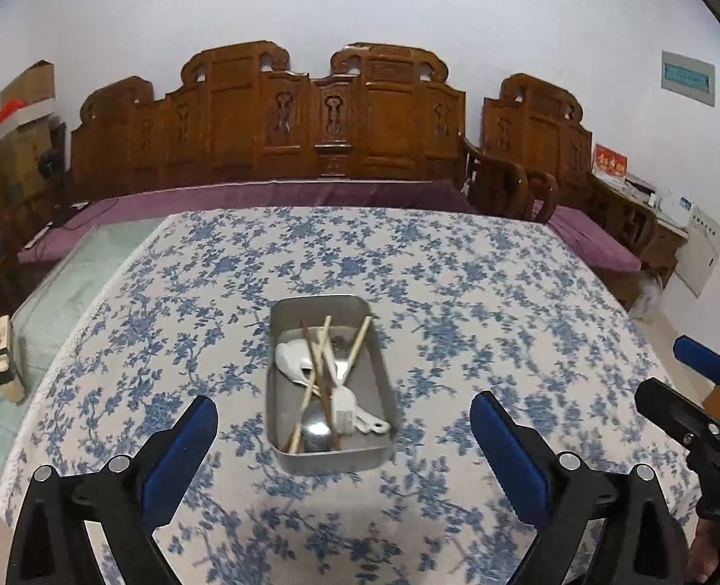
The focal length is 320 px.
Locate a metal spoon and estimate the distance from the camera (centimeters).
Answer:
[317, 429], 29.3 centimeters

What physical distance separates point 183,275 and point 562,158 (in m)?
1.744

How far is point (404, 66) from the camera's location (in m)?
1.128

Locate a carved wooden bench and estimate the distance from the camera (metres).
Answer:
(325, 129), 1.239 metres

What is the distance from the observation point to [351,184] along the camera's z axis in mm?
1232

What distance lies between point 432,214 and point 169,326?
0.648 meters

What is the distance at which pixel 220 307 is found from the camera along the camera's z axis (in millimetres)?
446

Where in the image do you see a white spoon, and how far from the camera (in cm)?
(291, 359), 34.5 cm

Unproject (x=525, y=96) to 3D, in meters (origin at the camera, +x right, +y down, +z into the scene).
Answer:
(0.826, -0.975, 1.179)

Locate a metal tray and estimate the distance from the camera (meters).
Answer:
[321, 301], 0.402 meters

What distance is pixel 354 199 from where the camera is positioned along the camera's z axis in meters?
1.121

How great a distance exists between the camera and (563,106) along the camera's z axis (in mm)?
1179

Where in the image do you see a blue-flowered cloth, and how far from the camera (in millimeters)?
[448, 277], 548 millimeters

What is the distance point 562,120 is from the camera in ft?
3.997

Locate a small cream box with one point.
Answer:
(7, 369)

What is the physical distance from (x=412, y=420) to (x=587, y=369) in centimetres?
30.4

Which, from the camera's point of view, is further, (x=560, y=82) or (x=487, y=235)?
(x=560, y=82)

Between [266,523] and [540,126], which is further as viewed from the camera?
[540,126]

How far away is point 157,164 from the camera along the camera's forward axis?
1212 millimetres

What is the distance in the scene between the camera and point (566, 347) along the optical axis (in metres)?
0.422

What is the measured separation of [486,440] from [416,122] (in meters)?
1.426

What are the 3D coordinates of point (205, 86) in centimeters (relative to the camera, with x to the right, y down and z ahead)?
(-68.9, -96.6, 109.2)
